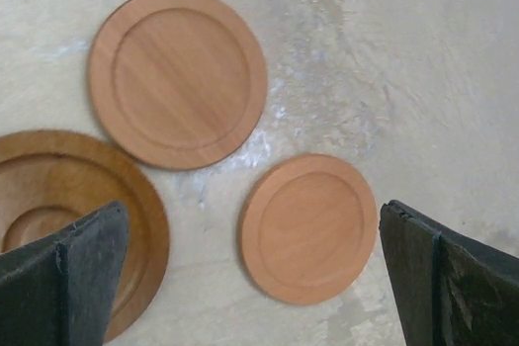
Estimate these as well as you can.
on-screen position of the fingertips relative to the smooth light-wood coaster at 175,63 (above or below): below
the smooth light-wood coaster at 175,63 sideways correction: left by 40 mm
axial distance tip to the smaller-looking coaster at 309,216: 52 mm
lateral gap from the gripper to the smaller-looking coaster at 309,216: right by 32 mm
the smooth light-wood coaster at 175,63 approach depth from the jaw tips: 92 mm
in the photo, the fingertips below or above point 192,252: above
